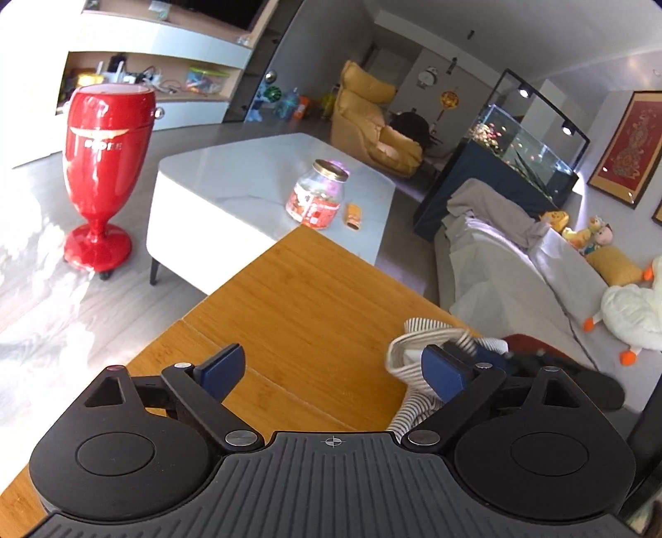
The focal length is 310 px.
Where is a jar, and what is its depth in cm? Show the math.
Location: (315, 198)
Edge pixels: (297, 182), (341, 203)
Apparent size = √((341 − 297)² + (203 − 182)²) = 49 px
Actual size ≈ 11.3 cm
Distance from the camera = focal length × actual size ÷ apparent size = 310 × 11.3 ÷ 49 = 71.5 cm
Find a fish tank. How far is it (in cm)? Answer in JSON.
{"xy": [497, 131], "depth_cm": 197.2}
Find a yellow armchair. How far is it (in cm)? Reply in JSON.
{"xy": [359, 133], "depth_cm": 206.8}
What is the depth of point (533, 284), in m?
1.25
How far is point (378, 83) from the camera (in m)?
2.38
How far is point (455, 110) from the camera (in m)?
4.86
